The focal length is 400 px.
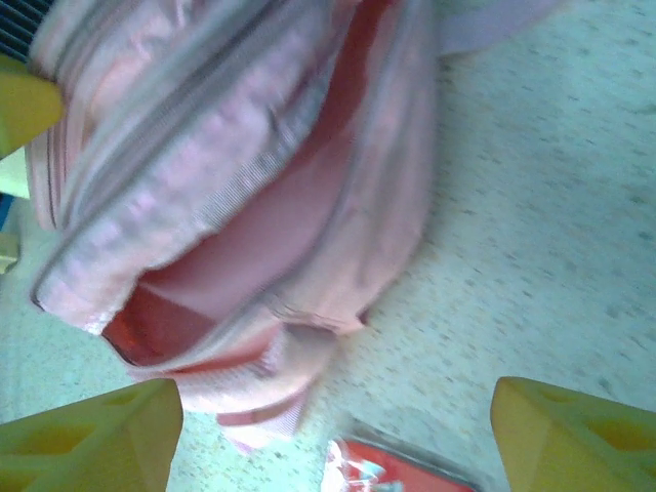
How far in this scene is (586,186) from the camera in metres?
0.192

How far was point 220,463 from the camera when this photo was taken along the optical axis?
0.877ft

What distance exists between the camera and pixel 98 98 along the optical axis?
0.185m

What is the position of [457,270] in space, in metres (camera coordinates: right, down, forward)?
(0.069, 0.011, 0.216)

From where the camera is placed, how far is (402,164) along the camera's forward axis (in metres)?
0.189

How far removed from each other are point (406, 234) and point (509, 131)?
84 millimetres

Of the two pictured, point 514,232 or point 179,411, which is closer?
point 179,411

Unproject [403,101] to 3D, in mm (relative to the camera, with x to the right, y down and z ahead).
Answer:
(34, -69, 186)

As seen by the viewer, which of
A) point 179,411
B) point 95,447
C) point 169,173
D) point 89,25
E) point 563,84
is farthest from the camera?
point 563,84

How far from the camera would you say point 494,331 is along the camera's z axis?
0.199 metres

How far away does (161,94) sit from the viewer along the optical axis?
15.7 cm

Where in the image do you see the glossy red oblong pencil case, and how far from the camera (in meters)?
(395,475), 0.202 meters

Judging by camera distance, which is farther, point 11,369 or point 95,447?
point 11,369

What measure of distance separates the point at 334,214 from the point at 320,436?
139mm

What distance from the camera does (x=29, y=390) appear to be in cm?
42.2

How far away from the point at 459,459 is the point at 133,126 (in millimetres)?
209

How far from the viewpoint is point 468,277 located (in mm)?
212

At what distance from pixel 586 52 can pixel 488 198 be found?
0.294ft
